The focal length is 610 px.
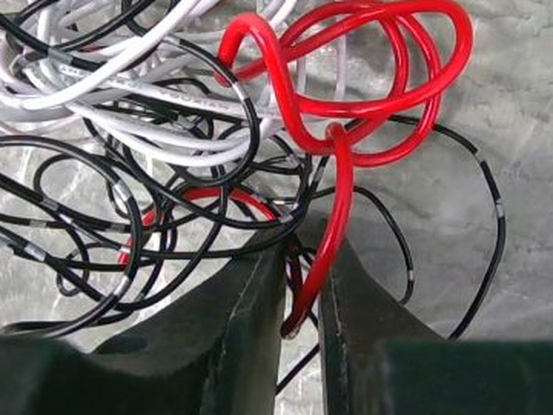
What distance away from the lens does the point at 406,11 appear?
0.112 meters

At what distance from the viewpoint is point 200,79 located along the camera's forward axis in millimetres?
140

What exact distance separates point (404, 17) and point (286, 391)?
11.5 centimetres

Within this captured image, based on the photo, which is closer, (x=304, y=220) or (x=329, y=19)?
(x=329, y=19)

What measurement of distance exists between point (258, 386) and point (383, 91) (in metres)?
0.066

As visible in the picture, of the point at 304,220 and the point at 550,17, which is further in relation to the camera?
the point at 304,220

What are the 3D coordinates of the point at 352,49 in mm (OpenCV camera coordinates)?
(16, -34, 128)

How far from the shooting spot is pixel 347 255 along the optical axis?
11.8 centimetres

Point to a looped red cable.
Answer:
(351,76)

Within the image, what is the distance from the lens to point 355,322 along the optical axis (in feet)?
0.282

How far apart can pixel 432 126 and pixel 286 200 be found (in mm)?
42

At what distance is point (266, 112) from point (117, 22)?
36 millimetres

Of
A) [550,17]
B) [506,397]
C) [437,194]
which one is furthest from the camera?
[437,194]

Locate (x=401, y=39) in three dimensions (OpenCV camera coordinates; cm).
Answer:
(2.5, -3.4, 11.7)

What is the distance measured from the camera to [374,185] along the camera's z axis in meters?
0.140

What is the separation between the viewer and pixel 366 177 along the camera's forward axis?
0.458 ft

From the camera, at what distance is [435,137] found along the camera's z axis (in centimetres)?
12.8

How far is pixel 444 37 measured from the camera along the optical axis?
11.8cm
